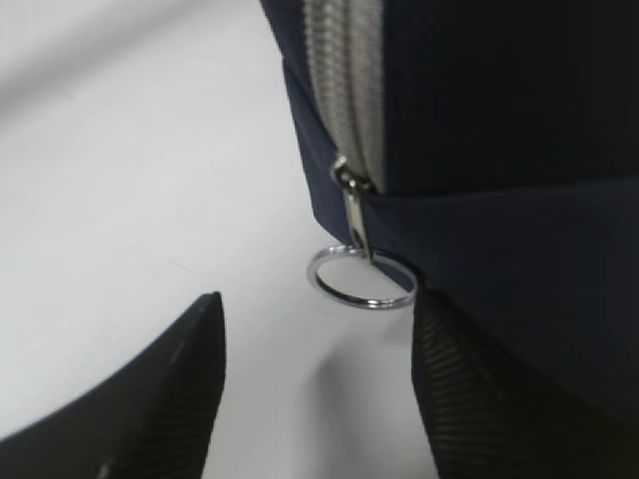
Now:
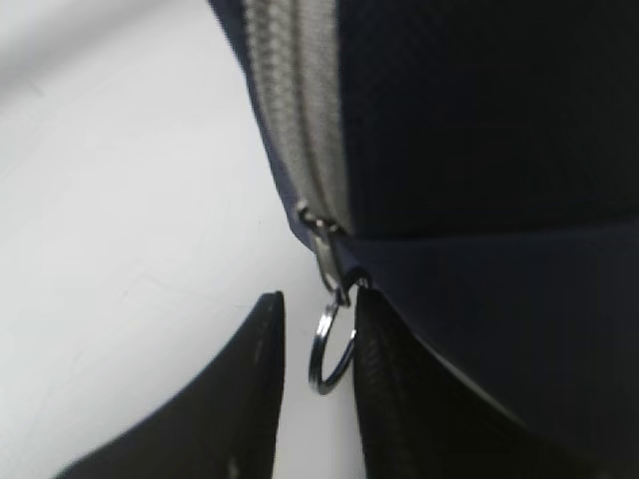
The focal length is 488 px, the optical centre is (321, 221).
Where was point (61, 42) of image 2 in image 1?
[90, 51]
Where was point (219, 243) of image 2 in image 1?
[243, 235]
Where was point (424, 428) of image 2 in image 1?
on the gripper
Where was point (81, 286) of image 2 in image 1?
[112, 275]
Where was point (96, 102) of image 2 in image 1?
[124, 106]
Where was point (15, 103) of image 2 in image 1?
[46, 107]
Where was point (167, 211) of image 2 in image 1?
[193, 205]
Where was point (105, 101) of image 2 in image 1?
[133, 105]
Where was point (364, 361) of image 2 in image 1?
on the gripper
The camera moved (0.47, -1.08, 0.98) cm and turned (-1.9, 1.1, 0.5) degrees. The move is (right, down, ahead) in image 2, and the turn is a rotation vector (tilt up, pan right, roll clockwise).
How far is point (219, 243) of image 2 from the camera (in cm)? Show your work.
Match in image 1: (243, 235)
Lens distortion: small
Corrected for the turn = (243, 235) rotated by (1.9, -1.1, -0.5) degrees = (233, 220)
Shift in y = 220 - 243 = -23 px
Pixels from centre = 220 - 221 = -1 px
Depth = (focal length · move down - pixels from centre · move ahead) / shift = (488 · (-1.08) - (-1) · 0.98) / (-23) = (-527.04 - (-0.98)) / (-23) = -526.06 / (-23) = 22.9 cm
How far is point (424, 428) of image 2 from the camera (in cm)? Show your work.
Match in image 1: it moves with the camera, so can't triangulate
Depth by eye ≈ 6.6 cm
